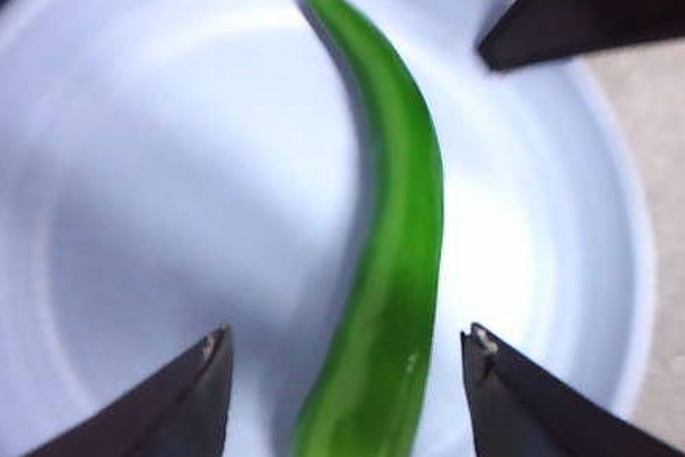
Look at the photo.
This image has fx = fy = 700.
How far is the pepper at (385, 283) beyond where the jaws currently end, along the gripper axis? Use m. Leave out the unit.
0.083
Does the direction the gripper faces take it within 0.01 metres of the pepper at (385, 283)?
no
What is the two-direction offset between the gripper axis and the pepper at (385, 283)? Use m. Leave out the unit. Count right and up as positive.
[0.011, -0.028]
